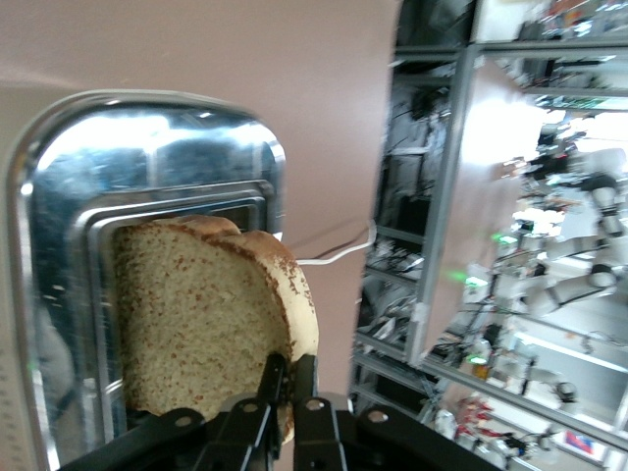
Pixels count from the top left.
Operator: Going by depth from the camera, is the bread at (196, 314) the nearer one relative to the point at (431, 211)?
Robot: Yes
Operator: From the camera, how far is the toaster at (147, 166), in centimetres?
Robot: The depth is 16.5 centimetres.
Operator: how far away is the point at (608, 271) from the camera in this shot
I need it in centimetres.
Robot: I'd estimate 149.6 centimetres.
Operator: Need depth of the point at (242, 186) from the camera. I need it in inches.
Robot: 8.4 inches or so.
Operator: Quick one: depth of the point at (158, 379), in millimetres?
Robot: Its depth is about 182 millimetres.
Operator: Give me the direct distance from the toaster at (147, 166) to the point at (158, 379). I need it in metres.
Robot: About 0.101 metres.
